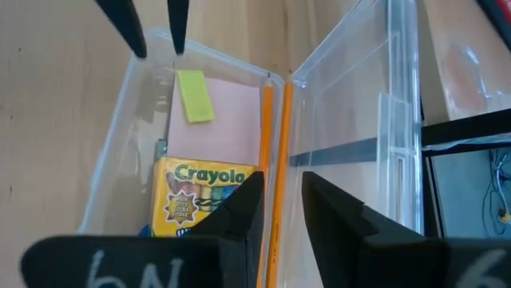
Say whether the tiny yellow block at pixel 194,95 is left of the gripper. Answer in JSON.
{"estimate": true}
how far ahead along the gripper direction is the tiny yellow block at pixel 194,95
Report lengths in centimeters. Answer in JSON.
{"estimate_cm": 12.7}
